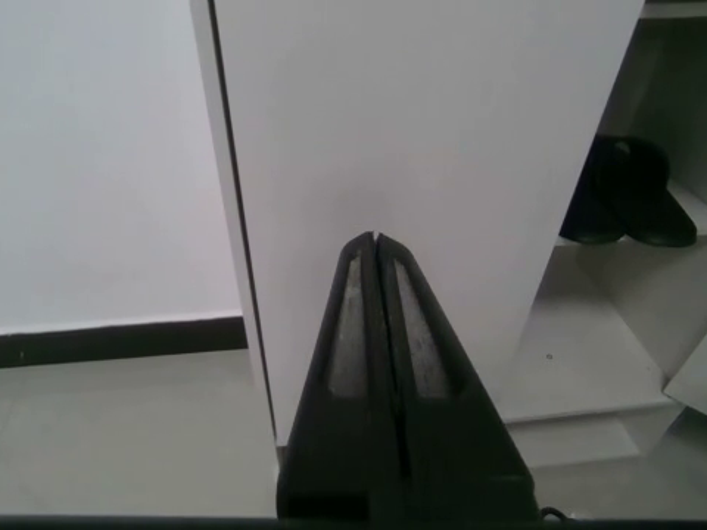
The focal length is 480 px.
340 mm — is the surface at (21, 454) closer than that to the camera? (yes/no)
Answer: No.
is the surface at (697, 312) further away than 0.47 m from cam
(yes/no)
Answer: Yes.
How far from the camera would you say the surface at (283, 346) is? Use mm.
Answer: About 456 mm.
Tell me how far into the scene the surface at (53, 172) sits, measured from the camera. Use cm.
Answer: About 63.8 cm.
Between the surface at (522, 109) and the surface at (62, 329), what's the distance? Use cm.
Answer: About 80.7 cm.
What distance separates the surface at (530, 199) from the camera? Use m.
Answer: About 0.397 m.
